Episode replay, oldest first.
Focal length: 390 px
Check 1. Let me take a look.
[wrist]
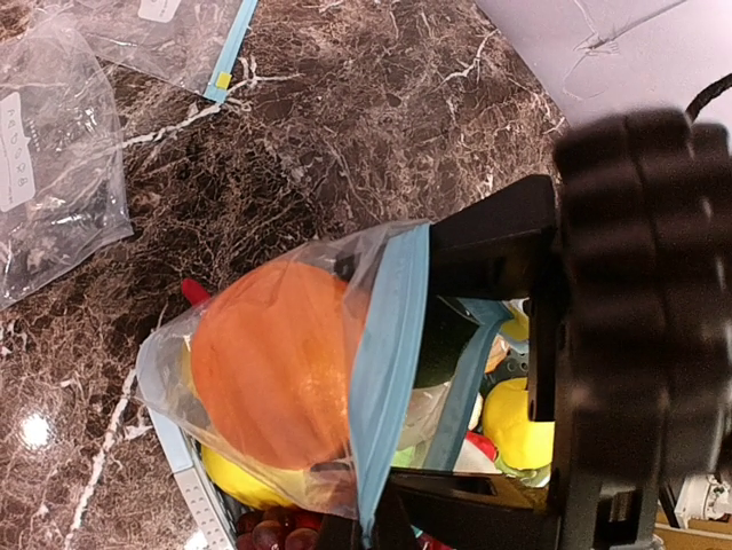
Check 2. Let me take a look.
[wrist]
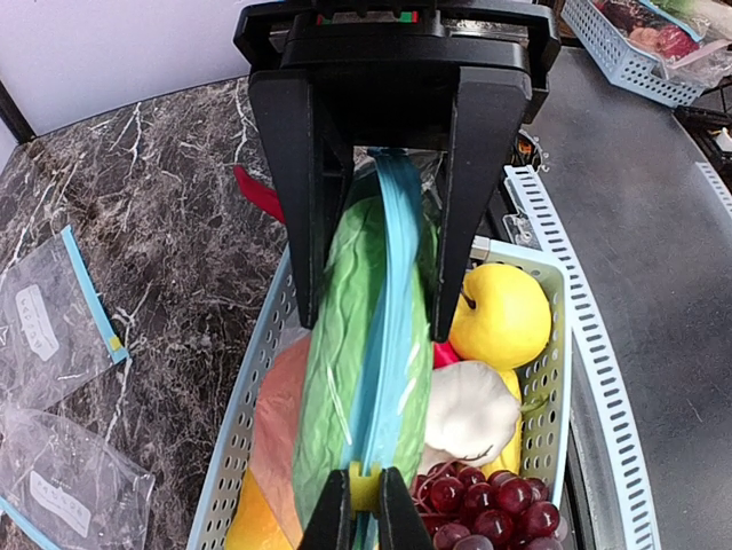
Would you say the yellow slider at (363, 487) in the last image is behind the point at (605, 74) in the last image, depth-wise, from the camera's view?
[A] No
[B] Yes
[A]
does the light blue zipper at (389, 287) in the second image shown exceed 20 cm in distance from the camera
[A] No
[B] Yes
[A]
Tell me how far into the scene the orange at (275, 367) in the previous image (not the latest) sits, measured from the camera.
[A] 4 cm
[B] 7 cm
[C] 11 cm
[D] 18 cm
[C]
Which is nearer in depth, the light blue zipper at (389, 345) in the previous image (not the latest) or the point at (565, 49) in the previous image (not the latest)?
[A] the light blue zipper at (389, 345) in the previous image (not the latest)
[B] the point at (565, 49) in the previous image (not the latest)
[A]
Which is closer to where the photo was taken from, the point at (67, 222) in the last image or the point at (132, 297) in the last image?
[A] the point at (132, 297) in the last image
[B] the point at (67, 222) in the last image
[A]
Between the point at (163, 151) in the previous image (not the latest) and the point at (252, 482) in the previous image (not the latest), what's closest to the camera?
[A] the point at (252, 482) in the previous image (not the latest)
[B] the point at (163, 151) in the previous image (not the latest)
[A]
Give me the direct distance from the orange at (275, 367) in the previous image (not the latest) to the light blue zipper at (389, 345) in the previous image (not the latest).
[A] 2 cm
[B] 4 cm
[B]
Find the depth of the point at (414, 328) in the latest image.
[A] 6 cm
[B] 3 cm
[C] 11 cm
[C]
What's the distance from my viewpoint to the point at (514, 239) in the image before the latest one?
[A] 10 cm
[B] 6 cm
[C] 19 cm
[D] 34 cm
[A]
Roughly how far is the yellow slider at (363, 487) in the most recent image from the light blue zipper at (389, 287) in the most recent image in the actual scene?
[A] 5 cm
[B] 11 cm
[A]
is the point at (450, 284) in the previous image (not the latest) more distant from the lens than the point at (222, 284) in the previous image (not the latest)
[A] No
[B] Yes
[A]
